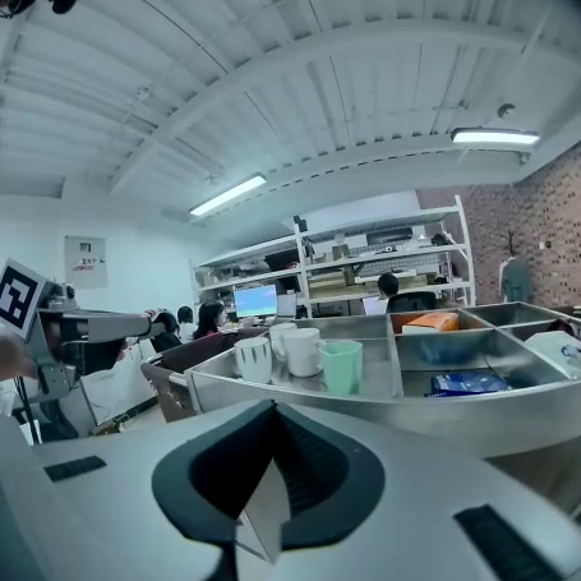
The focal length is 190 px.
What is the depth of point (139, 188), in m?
2.093
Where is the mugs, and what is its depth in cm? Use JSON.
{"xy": [300, 349], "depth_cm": 40.5}
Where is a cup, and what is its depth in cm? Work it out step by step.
Position in the image: (339, 365)
Opposite edges: (322, 367), (362, 367)
Span in the image = 362 - 322 = 40 px
True span ≈ 6.2 cm
Depth = focal length * true span / span in the image = 190 * 6.2 / 40 = 29.4 cm
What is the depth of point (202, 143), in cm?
163.4
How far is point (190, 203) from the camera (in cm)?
288.9
